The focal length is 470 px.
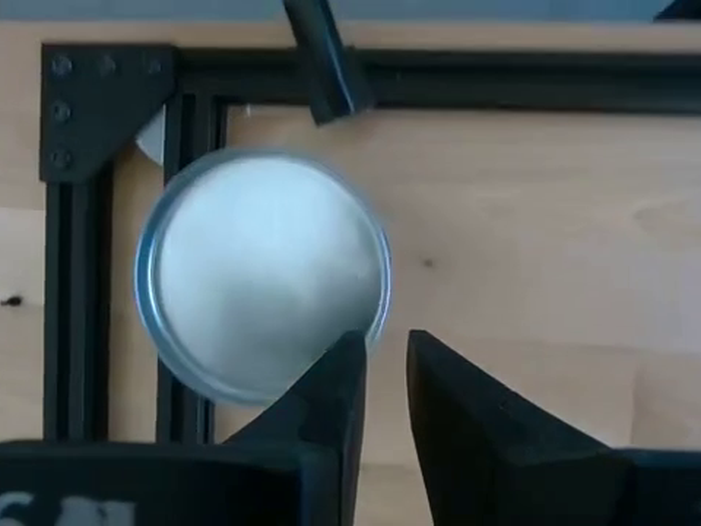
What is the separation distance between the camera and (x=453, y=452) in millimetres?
74

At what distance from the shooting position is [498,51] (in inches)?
7.58

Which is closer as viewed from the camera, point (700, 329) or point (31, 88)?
point (700, 329)

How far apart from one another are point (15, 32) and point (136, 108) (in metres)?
0.091

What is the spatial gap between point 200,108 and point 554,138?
0.153 meters

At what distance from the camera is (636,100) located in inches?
7.53

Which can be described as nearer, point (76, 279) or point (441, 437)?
point (441, 437)

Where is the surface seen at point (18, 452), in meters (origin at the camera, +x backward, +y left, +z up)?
(-0.034, 0.025, -0.014)

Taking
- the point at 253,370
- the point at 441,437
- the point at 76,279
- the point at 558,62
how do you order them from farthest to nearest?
the point at 76,279, the point at 558,62, the point at 253,370, the point at 441,437

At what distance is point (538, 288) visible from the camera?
21.0cm

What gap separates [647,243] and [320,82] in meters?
0.154

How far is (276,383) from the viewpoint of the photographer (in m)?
0.128

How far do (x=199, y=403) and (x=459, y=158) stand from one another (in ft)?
0.527

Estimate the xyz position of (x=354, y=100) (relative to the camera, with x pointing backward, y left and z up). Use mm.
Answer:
(-186, -1, 64)

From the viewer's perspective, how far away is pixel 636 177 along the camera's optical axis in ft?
0.669

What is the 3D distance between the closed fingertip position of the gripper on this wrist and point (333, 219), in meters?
0.038

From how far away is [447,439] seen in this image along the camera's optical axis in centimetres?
7.6

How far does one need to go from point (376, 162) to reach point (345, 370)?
147 mm

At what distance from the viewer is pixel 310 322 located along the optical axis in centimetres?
12.9

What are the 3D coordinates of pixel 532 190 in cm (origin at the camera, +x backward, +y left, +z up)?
(-20.8, -7.9, 3.1)

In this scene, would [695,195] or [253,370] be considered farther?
[695,195]

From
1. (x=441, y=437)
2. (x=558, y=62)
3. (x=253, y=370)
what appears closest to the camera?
(x=441, y=437)

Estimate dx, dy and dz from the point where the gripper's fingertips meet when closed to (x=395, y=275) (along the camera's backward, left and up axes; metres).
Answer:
(-0.105, -0.013, 0.015)

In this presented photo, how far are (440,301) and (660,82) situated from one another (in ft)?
0.407

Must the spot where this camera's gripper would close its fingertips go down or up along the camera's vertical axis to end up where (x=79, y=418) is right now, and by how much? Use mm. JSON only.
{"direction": "down", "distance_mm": 52}

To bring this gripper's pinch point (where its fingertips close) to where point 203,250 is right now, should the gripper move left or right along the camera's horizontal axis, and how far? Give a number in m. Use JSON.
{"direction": "left", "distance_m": 0.048}

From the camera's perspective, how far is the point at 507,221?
20.9 centimetres
